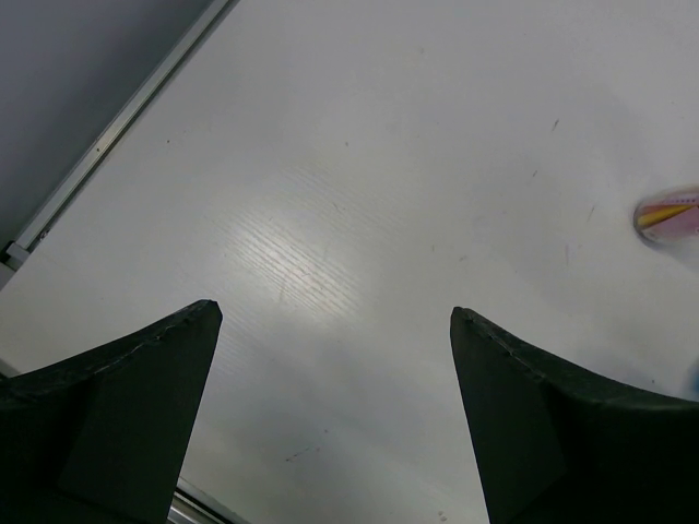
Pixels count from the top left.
**Depth to the spot at <312, 188>, please. [cm] No need to be exact.**
roughly 36cm

**Determine whether the spot at <339, 383> is located at a distance greater than 17cm from the camera.**
yes

**Is the spot at <485, 110> located more distant from the camera compared to the spot at <164, 427>?**
yes

**i need the depth for the spot at <406, 236>
[cm] No need to be exact.**
roughly 37cm

**Quick one: the spot at <177, 445> or the spot at <564, 99>, which is farther out from the camera?**
the spot at <564, 99>

**What is the distance between the spot at <485, 110> and the spot at <564, 99>, measured point to point? [cm] No need to be exact.**
roughly 8cm

